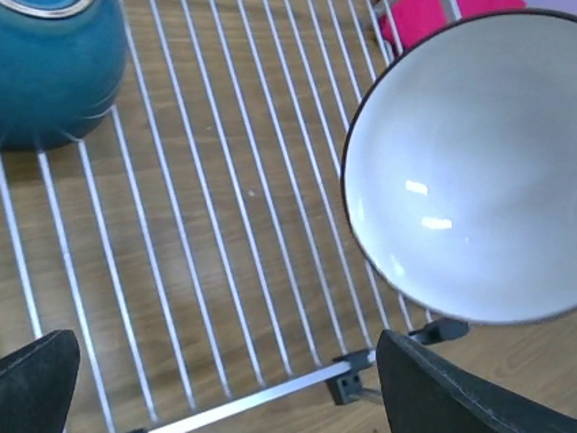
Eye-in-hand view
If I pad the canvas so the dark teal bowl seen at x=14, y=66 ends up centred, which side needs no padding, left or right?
right

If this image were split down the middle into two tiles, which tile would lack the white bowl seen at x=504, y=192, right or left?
left

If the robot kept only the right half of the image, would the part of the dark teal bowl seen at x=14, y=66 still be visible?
no

